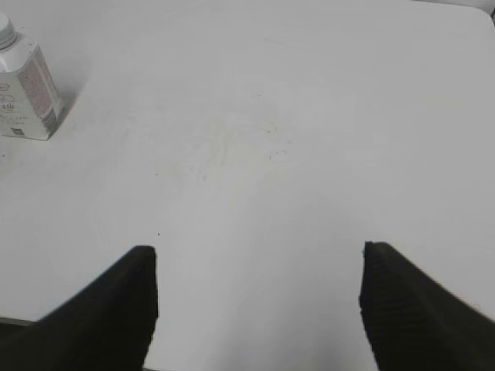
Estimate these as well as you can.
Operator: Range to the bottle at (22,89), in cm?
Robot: By my estimate, the bottle at (22,89) is 37.5cm from the camera.
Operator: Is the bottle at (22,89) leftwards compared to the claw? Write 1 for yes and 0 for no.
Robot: 1
